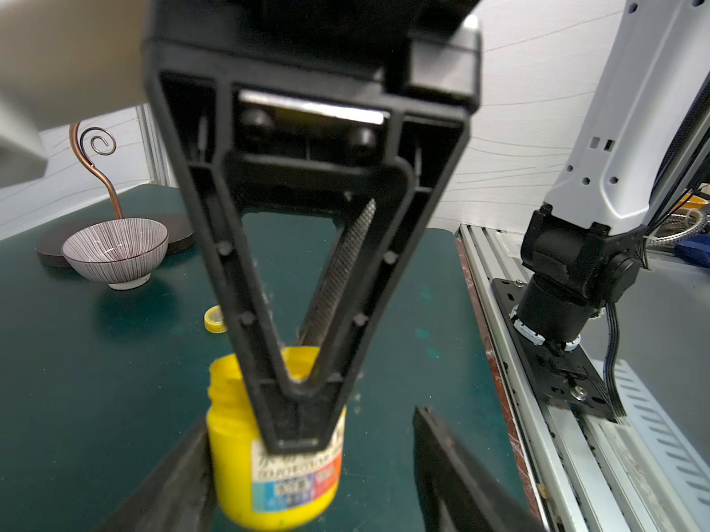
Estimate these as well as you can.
**Is the bowl at pixel (x=116, y=250) within reach for the gripper fingertips if they can only go 23 centimeters in a straight line?**
No

**The small yellow paint jar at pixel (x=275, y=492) stays put; if you carried the bowl at pixel (x=116, y=250) there, would you move it right or left across the image?**
Right

**The bowl at pixel (x=116, y=250) is fixed in place. Closer to the camera or farther from it: which way does the small yellow paint jar have to go to reach it?**
Farther

